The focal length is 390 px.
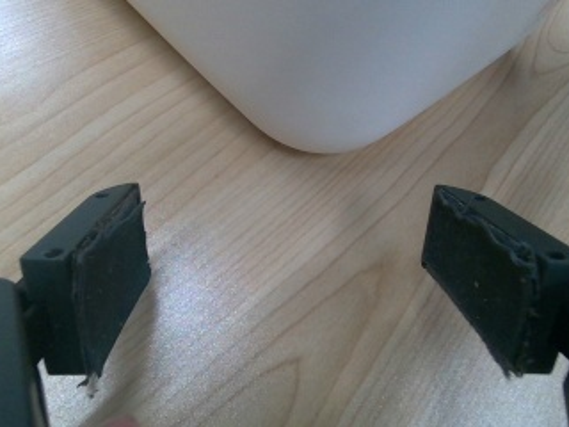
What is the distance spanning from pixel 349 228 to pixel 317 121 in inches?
1.42

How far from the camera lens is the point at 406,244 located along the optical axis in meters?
0.129

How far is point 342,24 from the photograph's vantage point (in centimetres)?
9.0

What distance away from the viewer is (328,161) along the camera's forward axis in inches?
5.56

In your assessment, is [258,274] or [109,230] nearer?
[109,230]

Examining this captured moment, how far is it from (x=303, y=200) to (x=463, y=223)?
0.054 meters

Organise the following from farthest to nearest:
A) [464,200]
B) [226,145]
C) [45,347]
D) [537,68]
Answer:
1. [537,68]
2. [226,145]
3. [464,200]
4. [45,347]

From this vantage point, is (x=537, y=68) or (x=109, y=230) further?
(x=537, y=68)

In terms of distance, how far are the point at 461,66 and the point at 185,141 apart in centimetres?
9.7

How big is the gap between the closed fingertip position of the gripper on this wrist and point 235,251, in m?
0.023

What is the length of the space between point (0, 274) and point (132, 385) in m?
0.048

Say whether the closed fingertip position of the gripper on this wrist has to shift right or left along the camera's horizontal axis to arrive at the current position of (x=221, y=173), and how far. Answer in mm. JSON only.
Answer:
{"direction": "left", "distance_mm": 20}

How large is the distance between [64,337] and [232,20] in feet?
0.291

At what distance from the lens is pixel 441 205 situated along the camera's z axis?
0.098 metres

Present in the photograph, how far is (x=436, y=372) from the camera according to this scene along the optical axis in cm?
11.0

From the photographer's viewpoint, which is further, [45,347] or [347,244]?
[347,244]

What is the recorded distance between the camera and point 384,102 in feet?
0.378

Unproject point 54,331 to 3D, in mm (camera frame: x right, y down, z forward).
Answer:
(-41, 21, 65)

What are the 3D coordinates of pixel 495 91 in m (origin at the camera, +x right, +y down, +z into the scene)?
(0.095, -0.055, 0.179)

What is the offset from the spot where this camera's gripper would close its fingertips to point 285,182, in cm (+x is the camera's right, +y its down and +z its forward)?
(0.2, -0.6, 2.5)

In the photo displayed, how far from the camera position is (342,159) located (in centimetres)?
14.3

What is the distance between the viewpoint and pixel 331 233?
0.414ft

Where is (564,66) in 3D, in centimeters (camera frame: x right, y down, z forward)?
(13.8, -7.3, 19.8)

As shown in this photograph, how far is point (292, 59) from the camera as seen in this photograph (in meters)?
0.102

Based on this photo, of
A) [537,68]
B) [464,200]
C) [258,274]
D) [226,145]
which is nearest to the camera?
[464,200]

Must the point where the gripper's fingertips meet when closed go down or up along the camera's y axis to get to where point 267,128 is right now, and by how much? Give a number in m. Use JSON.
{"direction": "up", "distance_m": 0.024}

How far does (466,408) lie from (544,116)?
0.135 meters
